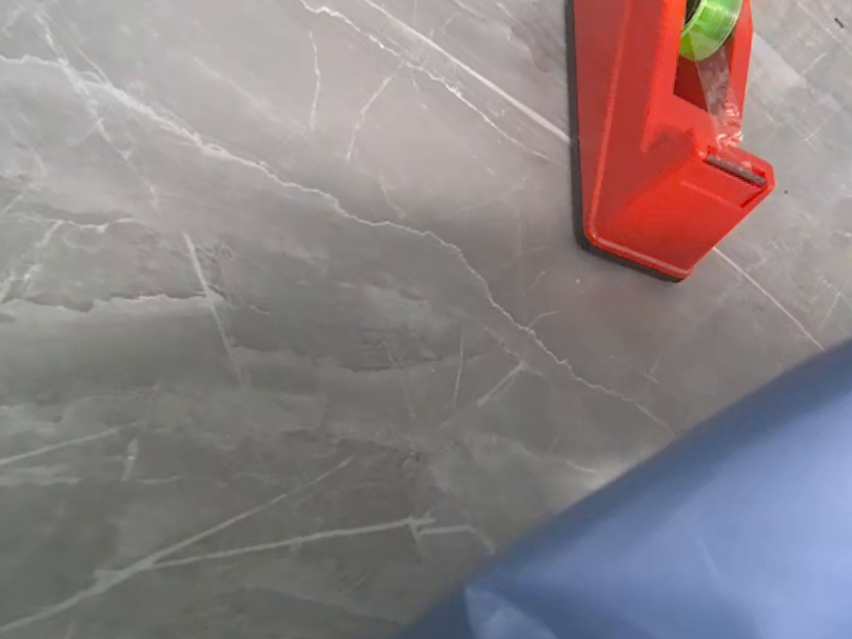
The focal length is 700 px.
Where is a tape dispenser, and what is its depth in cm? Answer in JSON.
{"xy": [642, 166], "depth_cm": 29.2}
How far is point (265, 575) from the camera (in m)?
0.208
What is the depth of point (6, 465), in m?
0.186
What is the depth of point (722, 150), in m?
0.276
